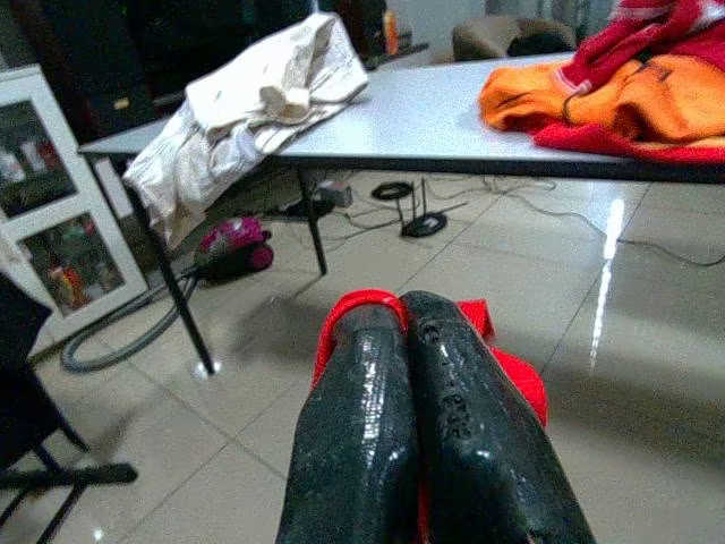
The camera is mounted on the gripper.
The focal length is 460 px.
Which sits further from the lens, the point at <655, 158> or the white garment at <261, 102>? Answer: the white garment at <261, 102>
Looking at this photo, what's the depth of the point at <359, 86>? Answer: approx. 85.0 cm
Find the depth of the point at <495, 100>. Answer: approx. 58.1 cm
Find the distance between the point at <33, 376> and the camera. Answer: approx. 87.6 cm
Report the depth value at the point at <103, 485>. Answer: approx. 104.3 cm
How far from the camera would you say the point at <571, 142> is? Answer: approx. 45.7 cm
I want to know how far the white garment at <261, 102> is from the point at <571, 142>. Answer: approx. 48.2 cm
